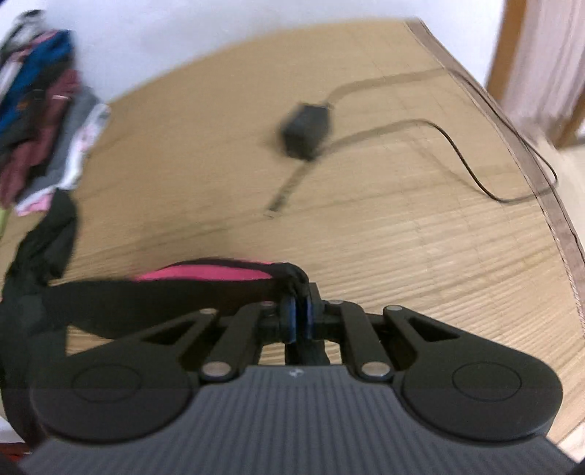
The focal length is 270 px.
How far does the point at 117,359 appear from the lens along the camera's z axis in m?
0.06

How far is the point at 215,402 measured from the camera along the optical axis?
4.9 cm

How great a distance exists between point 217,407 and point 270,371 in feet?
0.06

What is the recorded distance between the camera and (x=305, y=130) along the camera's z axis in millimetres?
303

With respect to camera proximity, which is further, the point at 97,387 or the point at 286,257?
the point at 286,257

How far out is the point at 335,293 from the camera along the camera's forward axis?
0.28 metres

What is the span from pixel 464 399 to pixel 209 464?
0.174 ft

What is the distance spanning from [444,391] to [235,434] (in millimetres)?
45

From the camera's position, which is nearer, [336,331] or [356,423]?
[356,423]

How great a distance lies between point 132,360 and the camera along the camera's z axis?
0.191 ft

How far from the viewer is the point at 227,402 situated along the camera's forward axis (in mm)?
49

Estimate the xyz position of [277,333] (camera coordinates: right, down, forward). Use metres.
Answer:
(-0.008, 0.031, 0.101)

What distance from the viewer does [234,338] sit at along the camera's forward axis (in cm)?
7.7

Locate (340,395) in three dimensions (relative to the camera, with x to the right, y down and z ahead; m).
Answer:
(0.009, 0.031, 0.052)

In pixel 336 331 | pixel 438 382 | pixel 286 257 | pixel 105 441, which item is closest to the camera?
pixel 105 441

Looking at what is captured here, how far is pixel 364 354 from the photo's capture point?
6.8 cm

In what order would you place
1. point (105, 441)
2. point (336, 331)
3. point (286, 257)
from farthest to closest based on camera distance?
point (286, 257) > point (336, 331) > point (105, 441)

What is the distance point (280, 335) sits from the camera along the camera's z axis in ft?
0.33

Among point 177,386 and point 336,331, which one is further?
point 336,331

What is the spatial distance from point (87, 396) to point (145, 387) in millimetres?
16

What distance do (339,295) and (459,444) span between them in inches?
9.60

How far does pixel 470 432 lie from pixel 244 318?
0.08 meters

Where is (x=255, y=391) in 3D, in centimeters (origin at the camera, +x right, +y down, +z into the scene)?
(-0.9, 3.0, 5.4)
